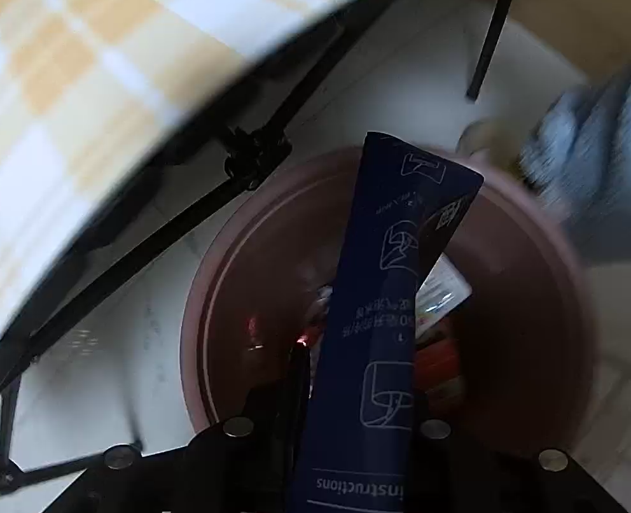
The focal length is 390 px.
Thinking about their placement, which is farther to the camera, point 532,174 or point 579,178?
point 532,174

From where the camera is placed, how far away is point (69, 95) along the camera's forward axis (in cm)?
8.0

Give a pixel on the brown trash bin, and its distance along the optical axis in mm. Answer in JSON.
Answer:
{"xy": [235, 275], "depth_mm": 245}

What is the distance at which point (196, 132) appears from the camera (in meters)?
0.079

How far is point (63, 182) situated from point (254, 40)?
2.10 inches

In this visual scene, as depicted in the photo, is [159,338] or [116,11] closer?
[116,11]

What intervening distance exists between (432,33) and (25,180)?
0.807 m

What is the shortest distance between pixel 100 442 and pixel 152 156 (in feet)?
2.146

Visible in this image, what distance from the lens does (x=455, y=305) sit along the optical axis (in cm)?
33.6

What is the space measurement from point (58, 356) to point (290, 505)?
69.5 cm

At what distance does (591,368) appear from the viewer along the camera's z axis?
19.4 cm

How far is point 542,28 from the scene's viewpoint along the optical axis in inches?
23.61

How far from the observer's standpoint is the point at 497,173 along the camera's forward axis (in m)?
0.222

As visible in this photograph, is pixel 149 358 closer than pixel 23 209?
No

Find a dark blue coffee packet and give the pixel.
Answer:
(388, 314)

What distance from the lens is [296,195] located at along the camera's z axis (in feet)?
0.795

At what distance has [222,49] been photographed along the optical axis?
0.078 meters

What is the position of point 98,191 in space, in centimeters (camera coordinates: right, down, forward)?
(-4.5, -1.3, 7.2)

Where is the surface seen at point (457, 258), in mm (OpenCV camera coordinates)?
(124, 2, 329)
